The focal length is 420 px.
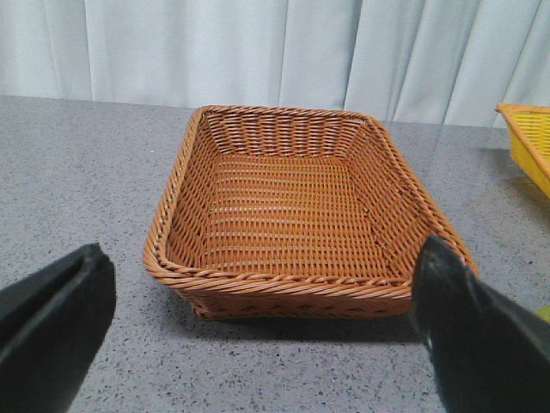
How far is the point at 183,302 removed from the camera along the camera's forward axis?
34.2cm

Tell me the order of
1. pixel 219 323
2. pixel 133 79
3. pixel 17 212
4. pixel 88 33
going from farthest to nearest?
pixel 133 79 > pixel 88 33 > pixel 17 212 > pixel 219 323

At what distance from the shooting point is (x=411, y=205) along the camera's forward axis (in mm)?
394

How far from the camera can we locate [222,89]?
0.724m

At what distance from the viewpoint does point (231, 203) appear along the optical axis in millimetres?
456

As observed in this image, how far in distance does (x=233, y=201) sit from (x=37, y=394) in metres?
0.389

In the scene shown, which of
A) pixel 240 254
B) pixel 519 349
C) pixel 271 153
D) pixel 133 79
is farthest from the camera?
pixel 133 79

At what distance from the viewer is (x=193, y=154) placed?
0.443m

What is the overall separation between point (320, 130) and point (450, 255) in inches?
19.02

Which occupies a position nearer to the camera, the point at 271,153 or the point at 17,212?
the point at 17,212

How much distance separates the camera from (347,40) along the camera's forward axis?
0.684 metres

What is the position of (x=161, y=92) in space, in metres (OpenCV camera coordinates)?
(-0.193, -0.161, 0.719)

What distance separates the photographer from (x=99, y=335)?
0.295 ft

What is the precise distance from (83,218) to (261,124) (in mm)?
246

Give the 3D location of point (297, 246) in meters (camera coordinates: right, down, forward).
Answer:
(0.021, 0.056, 0.401)

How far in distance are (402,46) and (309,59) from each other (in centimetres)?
15.2

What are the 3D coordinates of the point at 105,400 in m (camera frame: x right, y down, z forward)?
(-0.107, 0.133, 0.266)

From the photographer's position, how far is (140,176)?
51.0 cm

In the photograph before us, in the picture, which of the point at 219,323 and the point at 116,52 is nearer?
the point at 219,323

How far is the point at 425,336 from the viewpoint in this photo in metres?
0.094

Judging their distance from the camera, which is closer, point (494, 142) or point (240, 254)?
point (240, 254)

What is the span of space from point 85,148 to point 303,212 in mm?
313

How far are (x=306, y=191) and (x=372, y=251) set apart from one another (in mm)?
118
